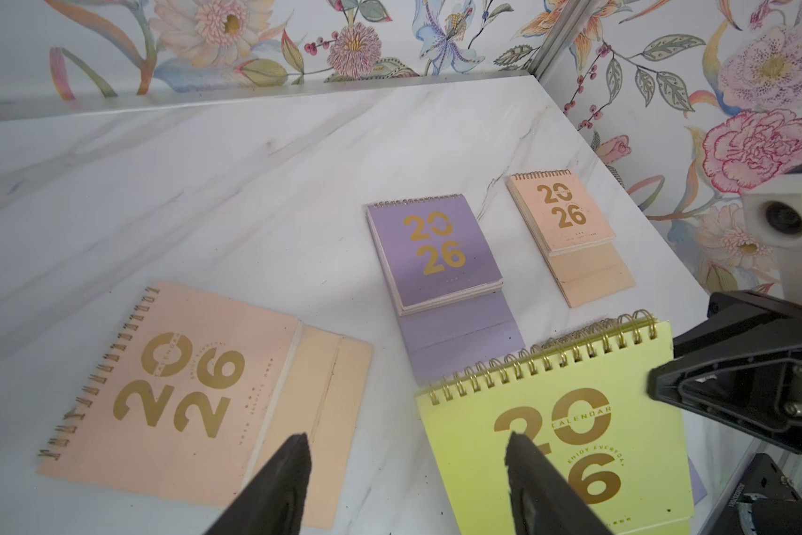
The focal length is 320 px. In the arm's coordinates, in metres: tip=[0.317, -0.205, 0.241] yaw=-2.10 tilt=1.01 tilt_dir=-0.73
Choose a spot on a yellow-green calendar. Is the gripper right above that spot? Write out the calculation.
Yellow-green calendar: at (565, 394)
Going straight down, the gripper lands at: (335, 460)
Error right in the image ~ 0.108 m
Error up in the image ~ 0.029 m
Image right, in the arm's axes = (cos(yaw), sin(yaw)) = (cos(-2.10), sin(-2.10)) = (-0.505, -0.863)
Image up, in the arm's axes = (-sin(yaw), cos(yaw)) = (0.863, -0.505)
Move = error right * image right + error up * image up = 0.108 * (-0.505, -0.863) + 0.029 * (0.863, -0.505) = (-0.030, -0.108) m
Goal = tip + move = (0.317, -0.205) + (-0.030, -0.108) = (0.287, -0.313) m
Length of the move = sqrt((-0.030)**2 + (-0.108)**2) = 0.112 m
Lined up (within 0.02 m)? 0.112 >= 0.02, so no
